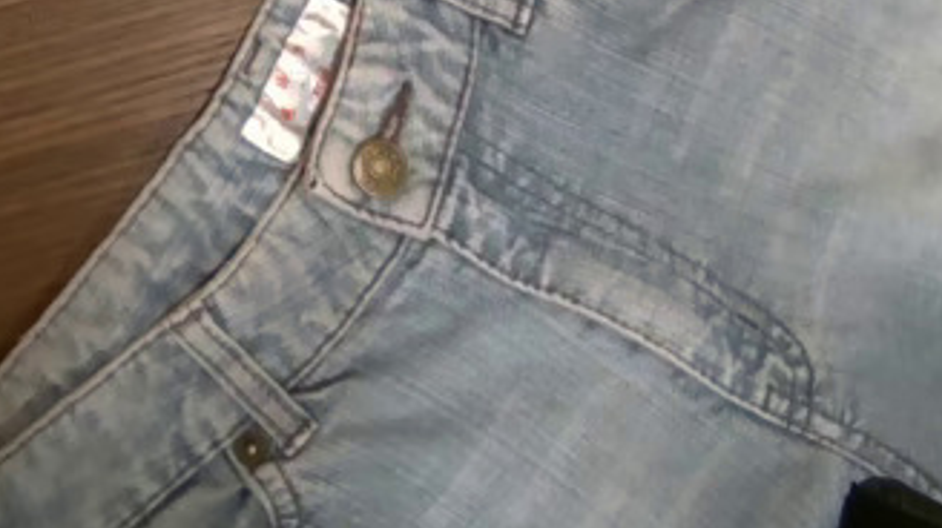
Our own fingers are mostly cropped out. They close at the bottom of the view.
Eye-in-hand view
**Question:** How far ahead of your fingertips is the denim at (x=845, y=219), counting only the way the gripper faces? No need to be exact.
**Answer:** ~8 in

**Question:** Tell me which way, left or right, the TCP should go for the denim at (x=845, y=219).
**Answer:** right

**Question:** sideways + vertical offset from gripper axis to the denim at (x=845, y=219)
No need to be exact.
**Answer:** right by 6 in / down by 3 in

